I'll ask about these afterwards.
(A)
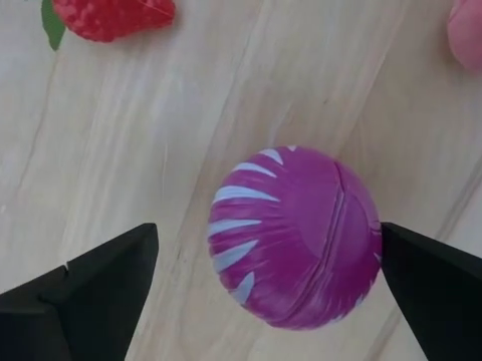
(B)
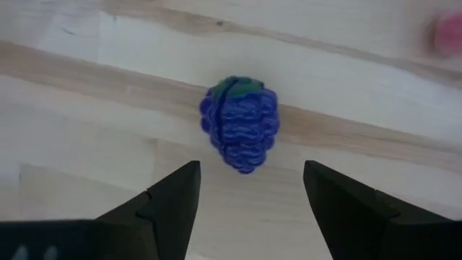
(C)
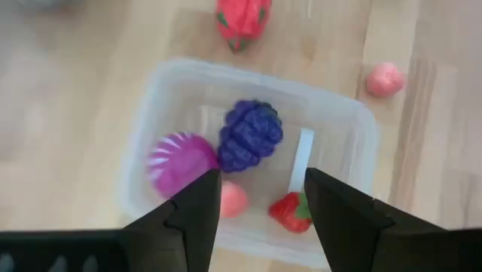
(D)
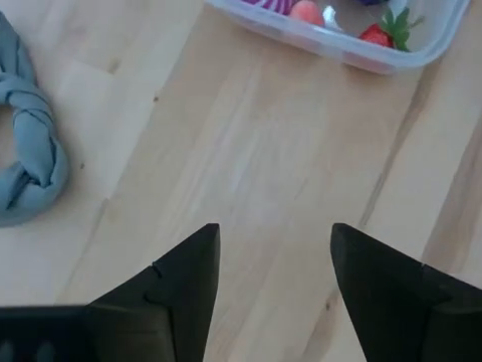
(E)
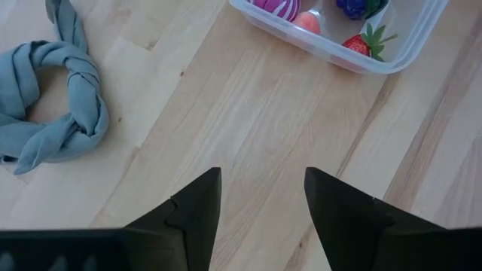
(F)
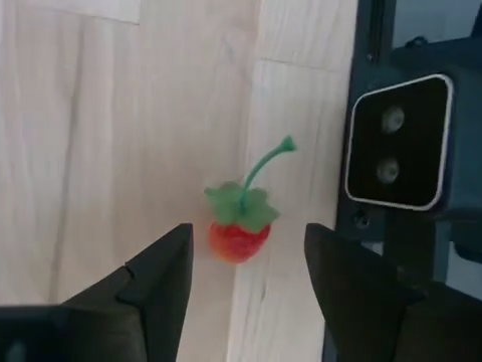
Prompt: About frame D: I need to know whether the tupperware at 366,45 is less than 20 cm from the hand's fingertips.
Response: yep

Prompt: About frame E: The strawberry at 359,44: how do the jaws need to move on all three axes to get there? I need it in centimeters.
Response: right 9.4 cm / up 6.0 cm / forward 13.6 cm

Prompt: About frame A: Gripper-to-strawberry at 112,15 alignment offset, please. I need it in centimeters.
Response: left 4.9 cm / up 7.0 cm

